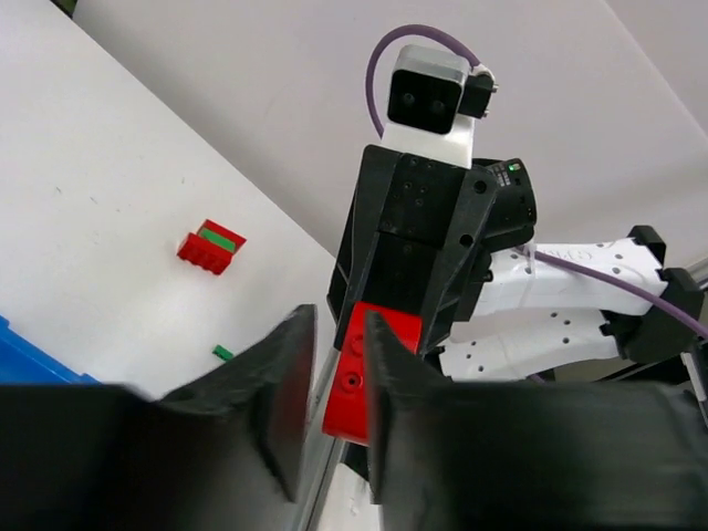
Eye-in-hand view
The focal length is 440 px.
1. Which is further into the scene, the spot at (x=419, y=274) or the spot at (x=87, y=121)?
The spot at (x=87, y=121)
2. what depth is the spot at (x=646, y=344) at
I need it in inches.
17.5 inches
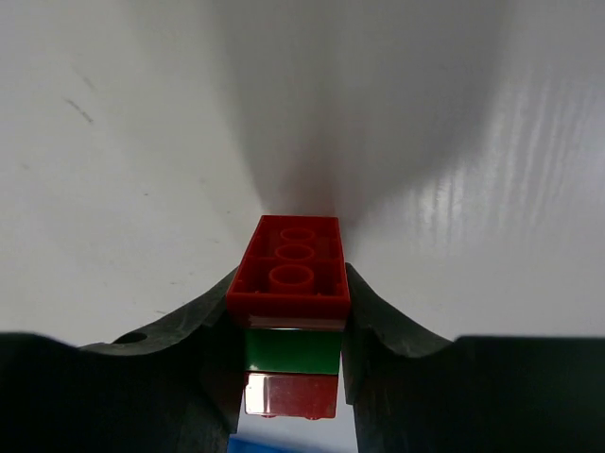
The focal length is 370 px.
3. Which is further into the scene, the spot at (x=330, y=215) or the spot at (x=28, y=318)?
The spot at (x=28, y=318)
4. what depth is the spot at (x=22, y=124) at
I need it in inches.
6.8 inches
